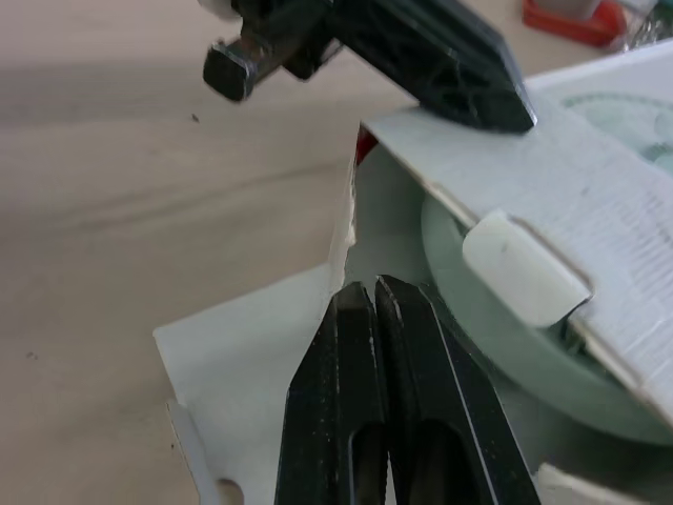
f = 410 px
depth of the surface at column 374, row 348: 68 millimetres
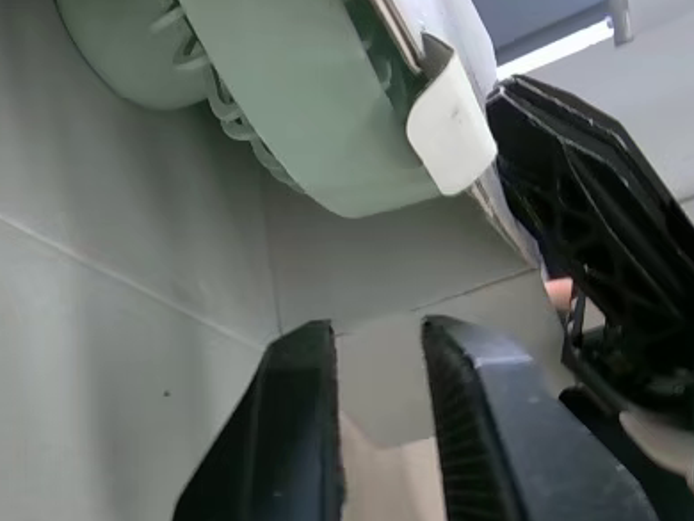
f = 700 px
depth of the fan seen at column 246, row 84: 130 millimetres
